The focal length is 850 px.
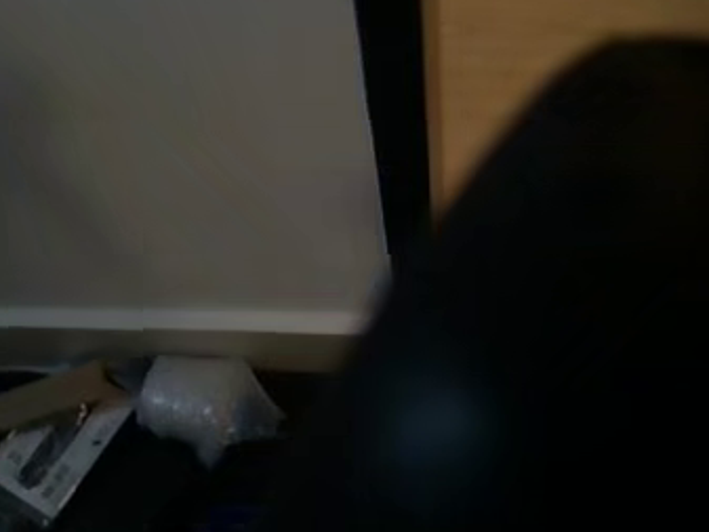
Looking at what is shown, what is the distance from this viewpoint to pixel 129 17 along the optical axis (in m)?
0.409

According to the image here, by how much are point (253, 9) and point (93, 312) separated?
353 millimetres

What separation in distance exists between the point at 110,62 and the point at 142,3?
0.152 feet

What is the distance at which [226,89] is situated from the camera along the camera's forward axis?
450mm

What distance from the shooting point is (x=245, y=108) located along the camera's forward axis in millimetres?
462

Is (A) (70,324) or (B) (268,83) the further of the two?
(A) (70,324)

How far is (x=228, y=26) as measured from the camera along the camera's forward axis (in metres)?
0.411

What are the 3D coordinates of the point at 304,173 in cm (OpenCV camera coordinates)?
(-3.0, -5.5, 50.8)

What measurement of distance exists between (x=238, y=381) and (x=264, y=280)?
95 mm

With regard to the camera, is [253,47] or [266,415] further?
[266,415]

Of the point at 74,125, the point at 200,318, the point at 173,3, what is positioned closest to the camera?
the point at 173,3

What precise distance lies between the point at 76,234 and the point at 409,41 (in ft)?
0.963

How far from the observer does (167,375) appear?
0.683 m

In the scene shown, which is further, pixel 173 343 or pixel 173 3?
pixel 173 343

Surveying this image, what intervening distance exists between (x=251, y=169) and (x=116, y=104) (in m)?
0.086

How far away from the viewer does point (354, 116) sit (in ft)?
1.499

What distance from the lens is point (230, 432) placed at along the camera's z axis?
0.669 m

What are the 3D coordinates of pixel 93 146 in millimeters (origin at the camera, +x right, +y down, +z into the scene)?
(-150, -69, 495)

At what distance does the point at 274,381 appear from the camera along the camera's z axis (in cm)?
70.3

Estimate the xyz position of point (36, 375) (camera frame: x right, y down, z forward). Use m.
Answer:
(-0.265, 0.091, 0.735)

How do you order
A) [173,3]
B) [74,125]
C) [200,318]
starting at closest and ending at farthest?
[173,3], [74,125], [200,318]

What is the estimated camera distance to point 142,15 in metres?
0.408

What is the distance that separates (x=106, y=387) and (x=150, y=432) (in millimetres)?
49
